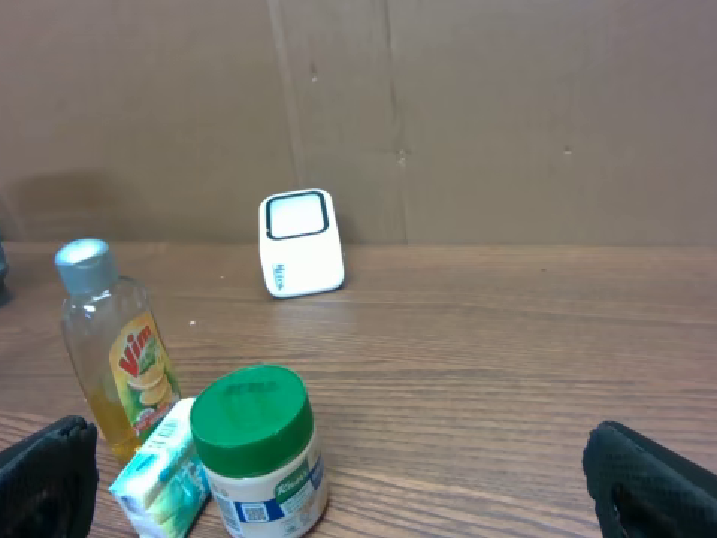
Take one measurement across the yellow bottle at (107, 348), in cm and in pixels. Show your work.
Real size ≈ 5.8 cm
Edge pixels: (73, 361), (159, 331)
Size in pixels = sqrt((159 - 73)^2 + (361 - 331)^2) = 91 px
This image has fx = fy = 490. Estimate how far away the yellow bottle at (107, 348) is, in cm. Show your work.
Depth = focal length * real size / size in pixels = 490 * 5.8 / 91 = 31.2 cm
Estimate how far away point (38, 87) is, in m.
0.741
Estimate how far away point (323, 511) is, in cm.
29.8
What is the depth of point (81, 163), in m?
0.779
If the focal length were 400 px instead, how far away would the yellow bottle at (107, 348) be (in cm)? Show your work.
Depth = focal length * real size / size in pixels = 400 * 5.8 / 91 = 25.5 cm
